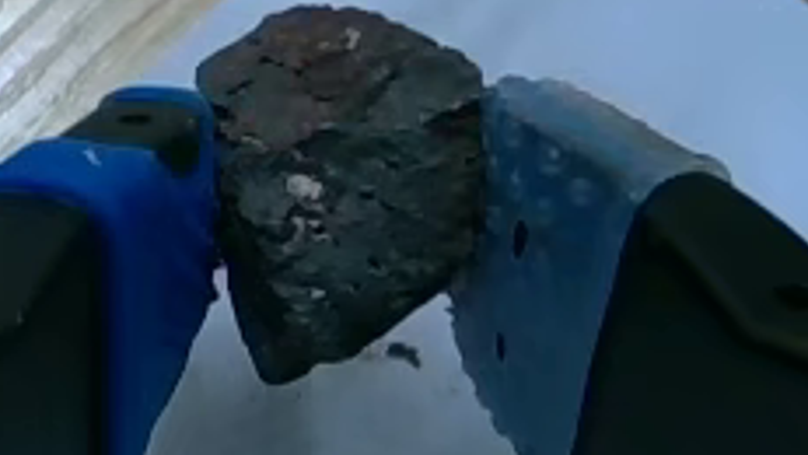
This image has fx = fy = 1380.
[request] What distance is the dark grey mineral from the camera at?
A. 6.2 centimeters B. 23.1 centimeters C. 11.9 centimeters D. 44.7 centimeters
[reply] C. 11.9 centimeters
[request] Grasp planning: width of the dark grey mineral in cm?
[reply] 2.3 centimeters.
